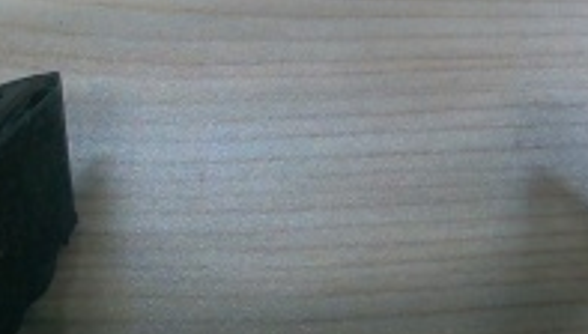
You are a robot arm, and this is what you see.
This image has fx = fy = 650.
Distance, point (455, 189) to point (49, 314)?
A. 0.231 meters
B. 0.137 meters
C. 0.049 meters
D. 0.082 meters
D
How far away does point (467, 272) sit from the point where this was shot?
A. 0.201 meters
B. 0.127 meters
C. 0.051 meters
D. 0.080 meters
B
what is distance of point (431, 64) to the camera
A. 0.039 meters
B. 0.089 meters
C. 0.059 meters
D. 0.135 meters
D
What is the depth value of point (323, 73)?
A. 0.193 meters
B. 0.134 meters
B
Where along the depth axis is point (532, 287), counting from the camera?
A. 0.060 meters
B. 0.127 meters
B
Work out how far point (323, 73) is from point (467, 272).
A. 0.026 meters
B. 0.048 meters
B
